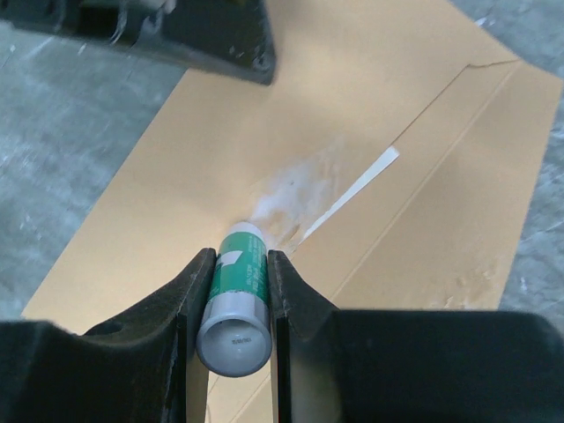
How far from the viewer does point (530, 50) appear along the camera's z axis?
16.7cm

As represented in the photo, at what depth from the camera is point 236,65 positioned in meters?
0.127

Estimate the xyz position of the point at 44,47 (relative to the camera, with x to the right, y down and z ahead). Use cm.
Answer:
(-10.0, -6.9, 15.4)

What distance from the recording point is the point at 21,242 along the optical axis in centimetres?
16.6

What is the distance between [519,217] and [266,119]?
121mm

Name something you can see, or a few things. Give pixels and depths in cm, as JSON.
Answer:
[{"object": "green-and-white glue stick", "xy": [234, 295], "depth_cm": 10.7}, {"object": "brown envelope", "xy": [407, 115], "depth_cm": 16.5}, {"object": "thin white strip", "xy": [361, 182], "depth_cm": 16.8}]

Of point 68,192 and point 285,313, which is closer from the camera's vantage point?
point 285,313

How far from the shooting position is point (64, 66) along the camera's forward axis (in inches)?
6.13

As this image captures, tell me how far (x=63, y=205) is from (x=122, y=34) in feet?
0.377

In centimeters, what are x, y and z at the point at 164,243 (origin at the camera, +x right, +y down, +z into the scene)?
(-5.3, 1.4, 16.9)

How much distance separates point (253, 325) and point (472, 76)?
0.140m

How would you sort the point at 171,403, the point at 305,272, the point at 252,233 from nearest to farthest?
the point at 171,403 → the point at 252,233 → the point at 305,272

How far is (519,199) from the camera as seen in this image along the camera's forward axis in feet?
0.574

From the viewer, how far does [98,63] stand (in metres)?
0.156

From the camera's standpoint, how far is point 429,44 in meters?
0.162

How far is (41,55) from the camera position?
0.154 meters

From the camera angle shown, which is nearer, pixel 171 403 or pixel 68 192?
pixel 171 403

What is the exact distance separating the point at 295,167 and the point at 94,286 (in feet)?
0.350
